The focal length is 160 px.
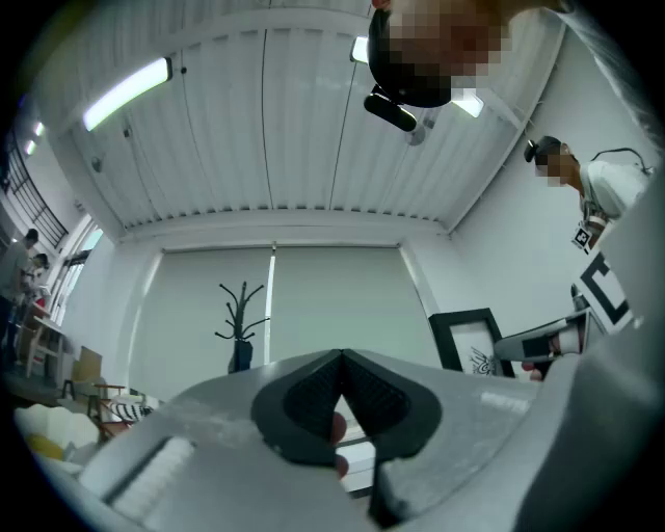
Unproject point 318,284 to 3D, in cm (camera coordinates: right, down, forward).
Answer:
(-18.2, 15.8, 165.7)

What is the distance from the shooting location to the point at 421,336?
4.696ft

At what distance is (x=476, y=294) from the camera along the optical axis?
154.4 centimetres

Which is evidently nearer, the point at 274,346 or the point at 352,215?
the point at 274,346

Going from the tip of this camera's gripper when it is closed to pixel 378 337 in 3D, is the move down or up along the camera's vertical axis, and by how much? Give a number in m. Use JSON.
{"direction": "down", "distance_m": 0.598}

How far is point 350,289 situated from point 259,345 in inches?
41.58

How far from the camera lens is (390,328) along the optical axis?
1.457m

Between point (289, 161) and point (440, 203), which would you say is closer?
point (289, 161)

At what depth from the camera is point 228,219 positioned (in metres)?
1.683

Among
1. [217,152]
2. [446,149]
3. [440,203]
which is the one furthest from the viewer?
[440,203]

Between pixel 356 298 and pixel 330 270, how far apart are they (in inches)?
17.00

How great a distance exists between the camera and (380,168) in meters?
1.477

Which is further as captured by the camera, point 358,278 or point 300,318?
point 358,278

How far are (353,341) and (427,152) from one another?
208.9 cm

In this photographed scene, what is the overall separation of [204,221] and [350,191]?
6.278 ft

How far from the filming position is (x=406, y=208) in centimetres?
195.2

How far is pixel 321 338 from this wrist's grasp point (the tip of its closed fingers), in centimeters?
138.3

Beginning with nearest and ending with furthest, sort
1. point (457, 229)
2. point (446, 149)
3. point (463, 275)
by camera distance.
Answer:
1. point (446, 149)
2. point (463, 275)
3. point (457, 229)

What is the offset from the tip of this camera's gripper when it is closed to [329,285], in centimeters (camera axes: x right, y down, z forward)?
(-6.9, 11.6, 155.5)

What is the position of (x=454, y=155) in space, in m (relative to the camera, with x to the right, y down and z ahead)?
(1.360, -1.309, 1.292)

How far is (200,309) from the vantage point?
1.346 metres

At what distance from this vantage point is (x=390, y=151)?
4.308ft

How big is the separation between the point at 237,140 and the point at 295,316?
176.8 cm

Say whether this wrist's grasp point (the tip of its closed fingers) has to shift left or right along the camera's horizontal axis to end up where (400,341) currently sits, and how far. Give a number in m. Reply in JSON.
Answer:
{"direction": "right", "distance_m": 0.628}

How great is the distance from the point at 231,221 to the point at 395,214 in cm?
215.2

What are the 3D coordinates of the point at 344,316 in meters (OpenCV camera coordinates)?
(0.087, 0.460, 1.491)

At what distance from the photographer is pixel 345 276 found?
5.694 ft
